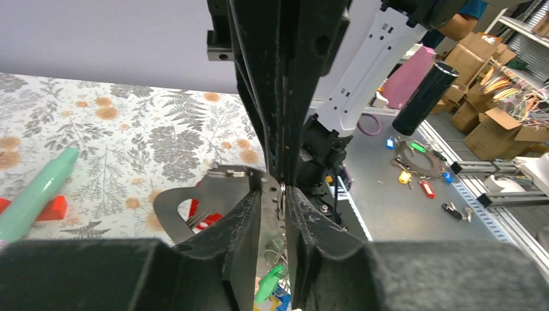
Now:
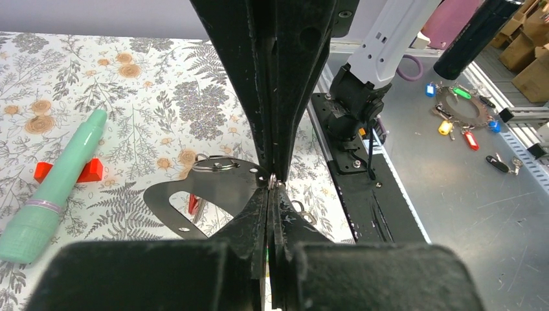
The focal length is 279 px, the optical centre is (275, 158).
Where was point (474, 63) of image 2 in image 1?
[426, 122]
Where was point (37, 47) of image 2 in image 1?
[14, 87]
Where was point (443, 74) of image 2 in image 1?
[401, 130]
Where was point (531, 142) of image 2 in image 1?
[479, 192]
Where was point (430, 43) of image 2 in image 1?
[388, 103]
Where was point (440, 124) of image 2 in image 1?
[400, 174]
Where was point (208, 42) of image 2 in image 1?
[187, 91]
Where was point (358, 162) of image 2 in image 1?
[325, 207]
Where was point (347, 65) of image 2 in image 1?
[315, 115]
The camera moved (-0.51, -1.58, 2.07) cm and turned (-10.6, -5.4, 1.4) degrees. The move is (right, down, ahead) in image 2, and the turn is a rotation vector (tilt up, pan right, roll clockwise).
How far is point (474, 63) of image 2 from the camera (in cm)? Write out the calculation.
Match in image 1: (426, 122)
Lens distortion: small
Without the rotation = (426, 122) rotated by (10.6, 5.4, -1.4) degrees = (468, 59)
Parallax in x = 468 - 474 = -6 px, too small to triangulate
Estimated depth ≈ 81.7 cm
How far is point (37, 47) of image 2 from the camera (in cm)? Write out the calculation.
Match in image 1: (14, 87)
Lens distortion: small
Without the rotation = (14, 87) rotated by (10.6, 5.4, -1.4) degrees = (43, 43)
Parallax in x = 43 - 37 = 6 px, too small to triangulate
Estimated depth ≈ 53.8 cm
